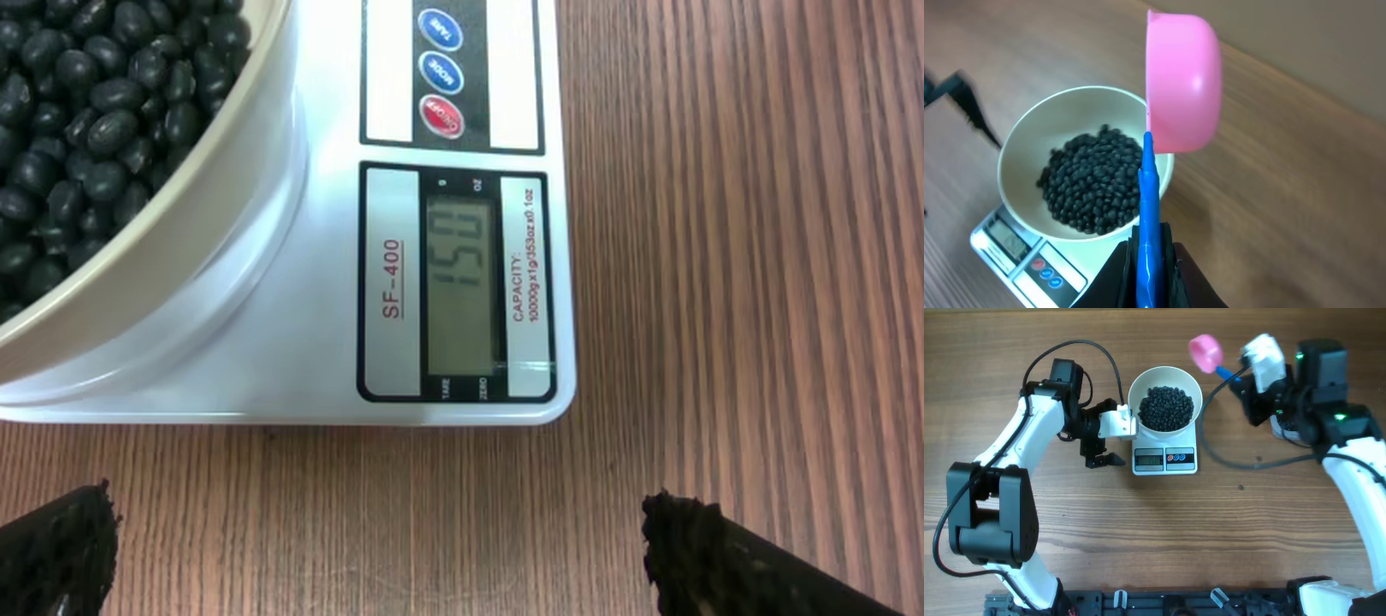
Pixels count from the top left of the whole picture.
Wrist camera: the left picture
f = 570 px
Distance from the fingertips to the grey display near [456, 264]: 8.5 centimeters.
